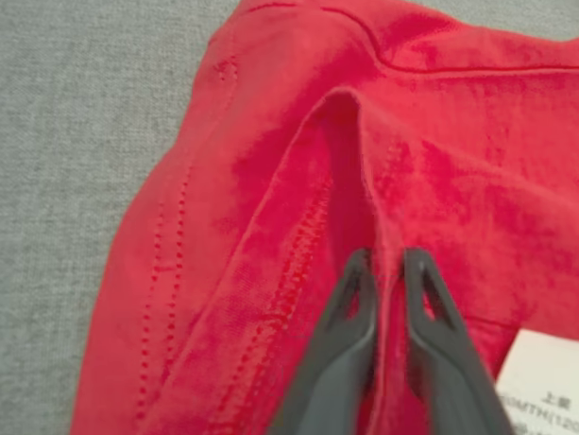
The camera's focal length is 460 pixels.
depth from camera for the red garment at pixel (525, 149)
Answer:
Its depth is about 13.8 centimetres.
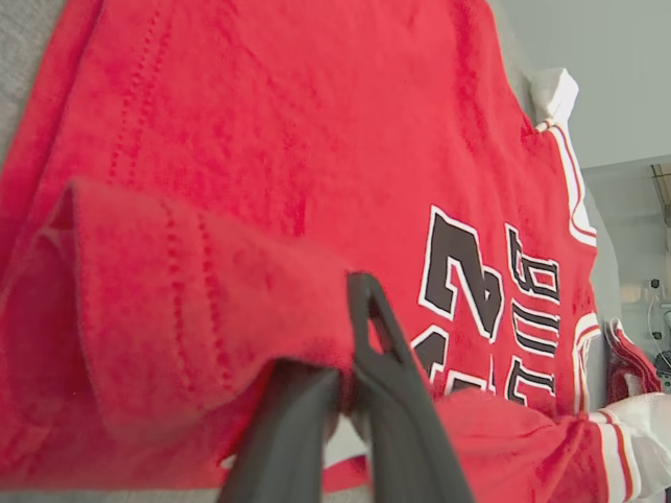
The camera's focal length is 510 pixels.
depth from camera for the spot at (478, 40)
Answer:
Its depth is about 23.4 centimetres.
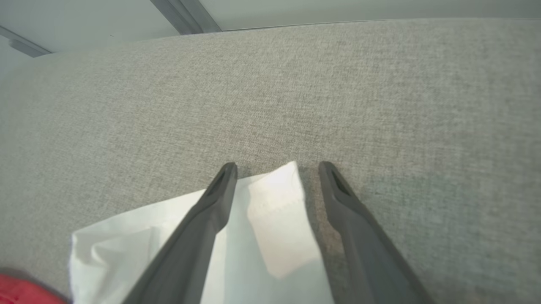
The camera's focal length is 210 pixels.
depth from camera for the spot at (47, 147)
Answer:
Its depth is about 17.5 centimetres.
